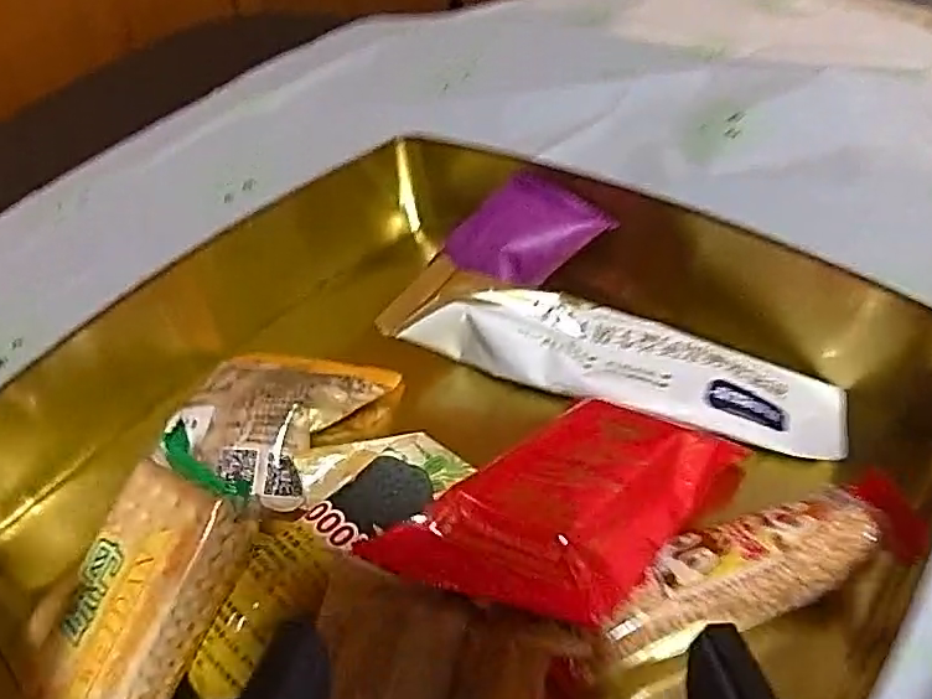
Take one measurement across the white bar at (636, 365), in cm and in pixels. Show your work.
Actual size ≈ 16.0 cm
Edges: (422, 307), (846, 423)
Size in pixels = √((846 - 422)² + (423 - 307)²) = 440 px
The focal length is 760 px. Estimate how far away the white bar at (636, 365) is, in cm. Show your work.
Distance = focal length × actual size / size in pixels = 760 × 16.0 / 440 = 27.6 cm
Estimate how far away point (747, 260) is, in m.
0.264
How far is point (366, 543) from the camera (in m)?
0.190
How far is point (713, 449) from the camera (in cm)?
22.8
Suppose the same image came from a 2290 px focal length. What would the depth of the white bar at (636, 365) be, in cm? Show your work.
Distance = focal length × actual size / size in pixels = 2290 × 16.0 / 440 = 83.3 cm
